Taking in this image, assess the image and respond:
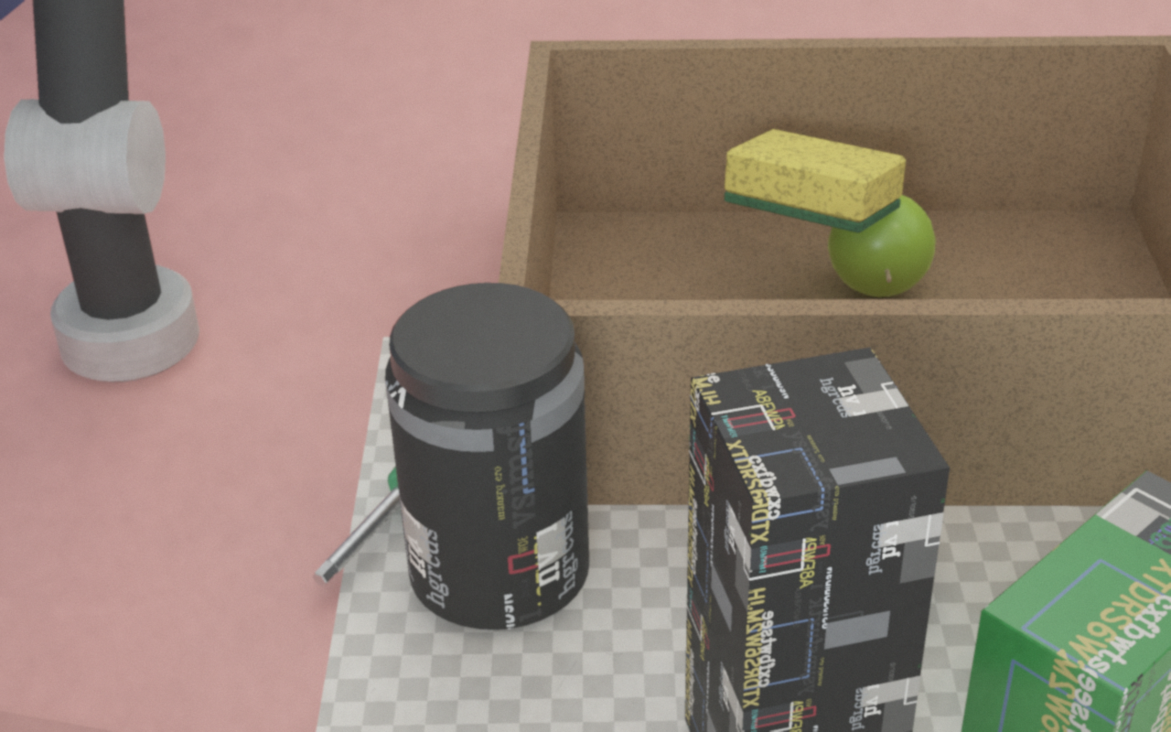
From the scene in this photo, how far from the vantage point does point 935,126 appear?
1037 mm

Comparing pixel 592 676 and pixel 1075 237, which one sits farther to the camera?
pixel 1075 237

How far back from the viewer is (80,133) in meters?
0.872

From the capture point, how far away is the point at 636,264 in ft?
3.380

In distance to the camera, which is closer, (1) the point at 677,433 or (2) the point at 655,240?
(1) the point at 677,433

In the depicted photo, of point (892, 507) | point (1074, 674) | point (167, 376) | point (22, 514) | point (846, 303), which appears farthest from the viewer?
point (167, 376)

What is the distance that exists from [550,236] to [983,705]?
428 mm

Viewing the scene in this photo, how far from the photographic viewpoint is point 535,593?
0.767 meters

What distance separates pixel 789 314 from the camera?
77.9 cm

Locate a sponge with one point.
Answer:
(814,180)

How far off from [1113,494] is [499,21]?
691 millimetres

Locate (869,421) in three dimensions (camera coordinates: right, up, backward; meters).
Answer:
(0.103, -0.020, -0.596)

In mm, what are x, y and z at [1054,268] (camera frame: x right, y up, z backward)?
(290, 60, -1015)

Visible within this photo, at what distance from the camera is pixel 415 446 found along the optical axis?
2.371 ft

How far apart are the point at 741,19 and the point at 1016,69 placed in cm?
35.4

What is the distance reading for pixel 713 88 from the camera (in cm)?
102.6

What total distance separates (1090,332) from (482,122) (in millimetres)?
545

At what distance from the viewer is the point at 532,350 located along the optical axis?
71.4cm

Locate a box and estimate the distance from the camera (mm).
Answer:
(809, 548), 582 mm
